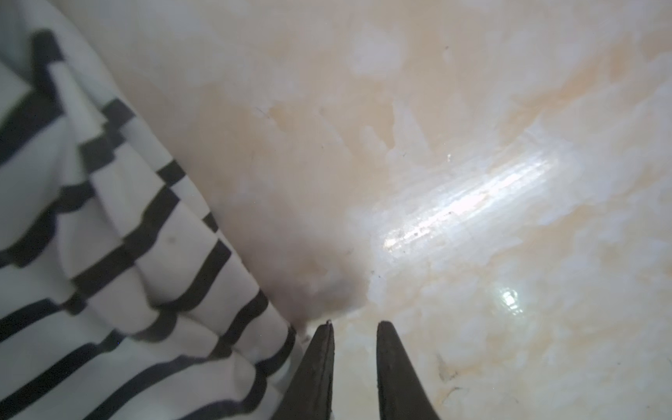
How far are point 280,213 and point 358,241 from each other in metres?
0.030

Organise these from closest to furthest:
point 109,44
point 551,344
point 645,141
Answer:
point 109,44 → point 645,141 → point 551,344

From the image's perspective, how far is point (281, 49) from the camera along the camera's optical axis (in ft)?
0.240

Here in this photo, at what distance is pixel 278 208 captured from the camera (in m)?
0.090

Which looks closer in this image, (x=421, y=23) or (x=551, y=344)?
(x=421, y=23)

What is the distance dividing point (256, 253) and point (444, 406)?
125 mm

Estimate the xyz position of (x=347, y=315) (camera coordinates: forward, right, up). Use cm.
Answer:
(11.0, 0.5, -4.0)

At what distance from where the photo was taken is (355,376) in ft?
0.403

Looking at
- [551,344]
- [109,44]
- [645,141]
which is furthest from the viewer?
[551,344]

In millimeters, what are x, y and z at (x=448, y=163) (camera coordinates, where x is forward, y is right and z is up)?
(90, 40, 16)

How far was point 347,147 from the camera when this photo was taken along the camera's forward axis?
0.085 meters

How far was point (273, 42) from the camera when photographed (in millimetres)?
72

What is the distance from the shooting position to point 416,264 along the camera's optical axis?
104mm

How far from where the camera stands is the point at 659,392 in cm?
15.7

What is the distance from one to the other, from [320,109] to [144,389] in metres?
0.097

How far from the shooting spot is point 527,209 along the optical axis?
10.0 centimetres

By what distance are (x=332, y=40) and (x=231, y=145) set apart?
0.139 ft

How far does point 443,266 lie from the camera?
10.6 centimetres

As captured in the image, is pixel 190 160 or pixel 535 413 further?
pixel 535 413

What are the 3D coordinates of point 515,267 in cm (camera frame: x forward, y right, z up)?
(11.0, 7.8, -2.3)

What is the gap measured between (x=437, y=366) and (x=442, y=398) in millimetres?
22

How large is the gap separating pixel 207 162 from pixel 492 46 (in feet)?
0.316
